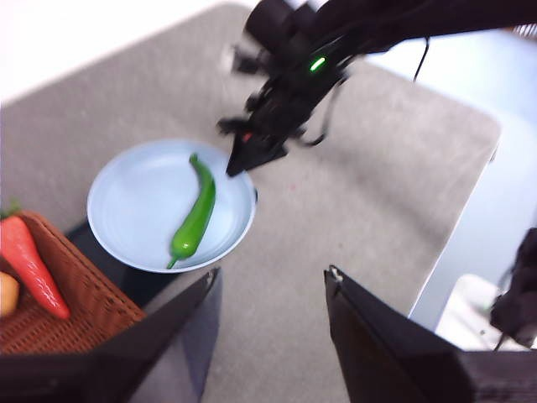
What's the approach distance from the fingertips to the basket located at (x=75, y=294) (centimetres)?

28 centimetres

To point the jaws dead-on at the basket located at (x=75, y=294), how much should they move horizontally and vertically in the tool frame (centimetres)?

24 centimetres left / 20 centimetres down

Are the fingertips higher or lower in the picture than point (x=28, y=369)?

higher

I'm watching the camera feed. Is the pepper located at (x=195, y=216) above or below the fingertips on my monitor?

above

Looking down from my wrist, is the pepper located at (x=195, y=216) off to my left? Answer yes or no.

yes

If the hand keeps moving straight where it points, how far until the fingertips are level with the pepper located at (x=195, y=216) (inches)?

16 inches

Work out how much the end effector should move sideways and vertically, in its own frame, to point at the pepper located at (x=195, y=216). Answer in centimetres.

12 centimetres left / 14 centimetres down

